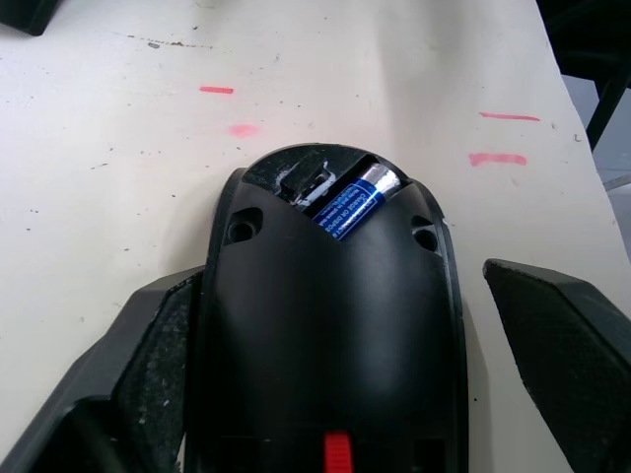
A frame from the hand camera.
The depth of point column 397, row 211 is 9.4 centimetres.
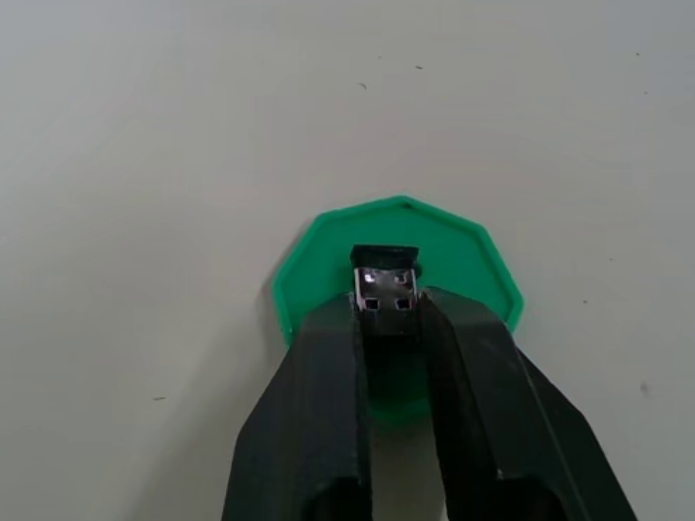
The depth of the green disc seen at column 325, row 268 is 11.4 centimetres.
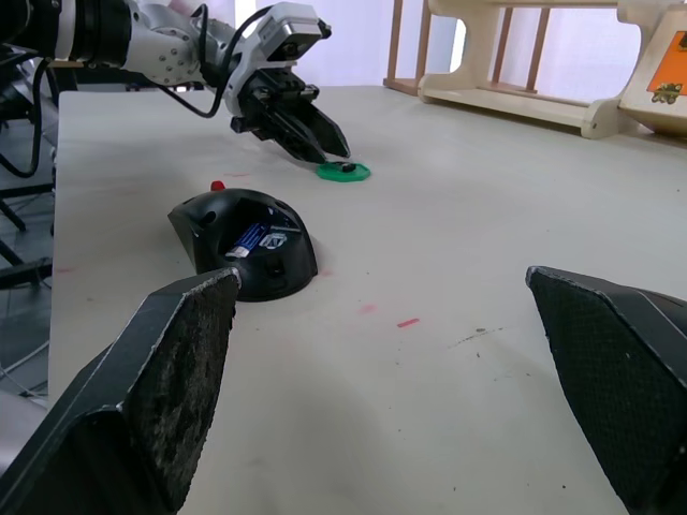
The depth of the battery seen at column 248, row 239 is 20.7 centimetres.
